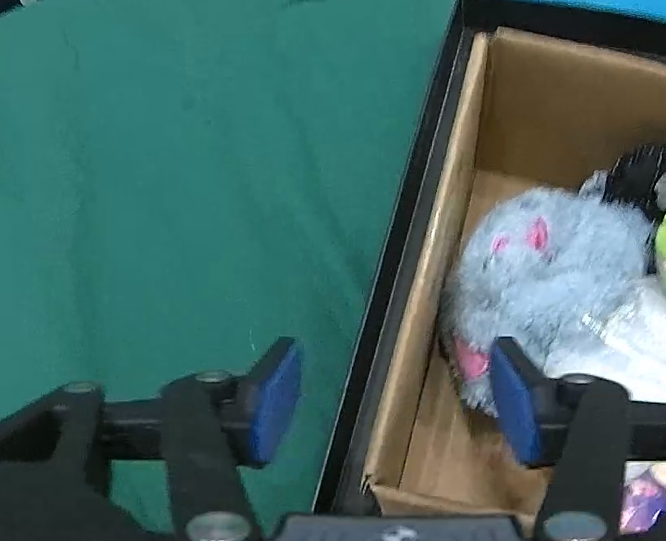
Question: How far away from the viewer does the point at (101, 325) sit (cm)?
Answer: 33

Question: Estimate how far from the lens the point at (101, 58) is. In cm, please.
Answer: 44

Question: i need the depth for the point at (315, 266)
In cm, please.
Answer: 33

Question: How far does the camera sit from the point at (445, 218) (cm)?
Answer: 22

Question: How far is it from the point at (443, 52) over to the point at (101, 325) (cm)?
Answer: 26

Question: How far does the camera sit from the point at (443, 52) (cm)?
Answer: 35

